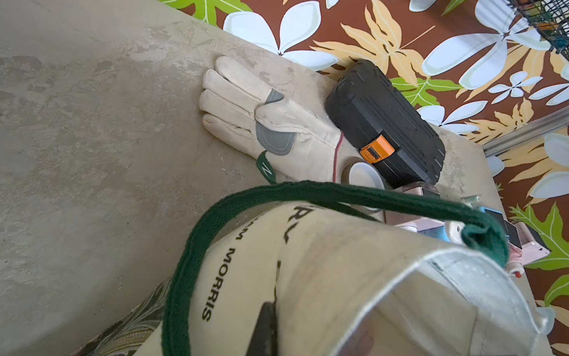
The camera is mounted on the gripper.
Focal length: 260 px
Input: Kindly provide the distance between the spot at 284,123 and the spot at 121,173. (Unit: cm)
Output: Somewhere around 23.5 centimetres.
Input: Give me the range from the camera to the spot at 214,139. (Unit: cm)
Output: 36.0 centimetres or so.
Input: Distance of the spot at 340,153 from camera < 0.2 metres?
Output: No
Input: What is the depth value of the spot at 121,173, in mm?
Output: Roughly 289 millimetres.
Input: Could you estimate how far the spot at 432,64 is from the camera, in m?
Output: 0.543 metres or so.
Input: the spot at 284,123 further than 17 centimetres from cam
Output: Yes
